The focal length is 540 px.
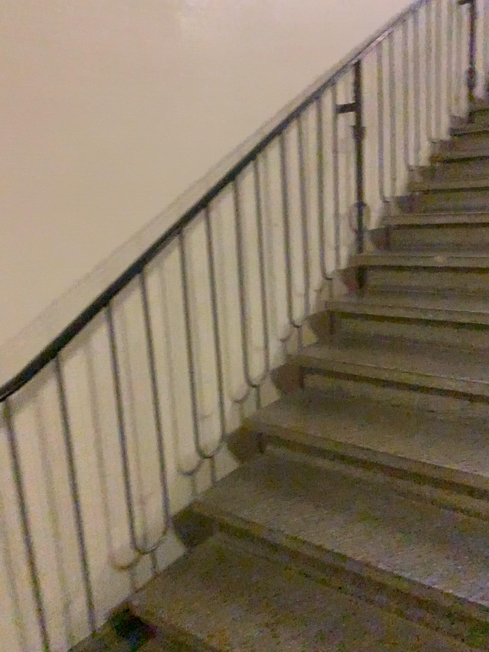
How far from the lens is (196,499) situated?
78.3 inches

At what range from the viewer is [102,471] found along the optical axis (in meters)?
1.78

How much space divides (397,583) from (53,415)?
107 centimetres

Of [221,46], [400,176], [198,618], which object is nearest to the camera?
[198,618]

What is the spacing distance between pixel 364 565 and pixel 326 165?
1.80 meters

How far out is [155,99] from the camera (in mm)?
1785

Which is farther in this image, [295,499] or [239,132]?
[239,132]

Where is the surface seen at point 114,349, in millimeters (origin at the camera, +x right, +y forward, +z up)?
(-418, 1758, -98)

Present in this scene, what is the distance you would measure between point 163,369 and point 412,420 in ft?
2.93

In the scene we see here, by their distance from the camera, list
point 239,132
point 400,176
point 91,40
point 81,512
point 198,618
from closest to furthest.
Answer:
1. point 198,618
2. point 91,40
3. point 81,512
4. point 239,132
5. point 400,176

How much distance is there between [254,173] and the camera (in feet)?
7.32

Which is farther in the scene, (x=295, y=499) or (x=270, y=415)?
(x=270, y=415)

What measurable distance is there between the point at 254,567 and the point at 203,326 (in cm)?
86

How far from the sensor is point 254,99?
2170 mm

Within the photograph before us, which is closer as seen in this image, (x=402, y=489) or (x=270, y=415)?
(x=402, y=489)

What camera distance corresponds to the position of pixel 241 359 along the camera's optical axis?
226cm

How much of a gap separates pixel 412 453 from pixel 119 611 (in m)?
1.05

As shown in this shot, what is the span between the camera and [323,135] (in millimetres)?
2549

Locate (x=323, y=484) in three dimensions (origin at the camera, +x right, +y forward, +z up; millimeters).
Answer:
(265, 1796, -547)

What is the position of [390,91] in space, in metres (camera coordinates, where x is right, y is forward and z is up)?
(0.81, 3.00, 1.26)

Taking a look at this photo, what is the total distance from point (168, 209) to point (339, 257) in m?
1.17

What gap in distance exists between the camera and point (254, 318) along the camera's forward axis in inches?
90.4

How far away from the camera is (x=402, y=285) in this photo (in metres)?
2.50
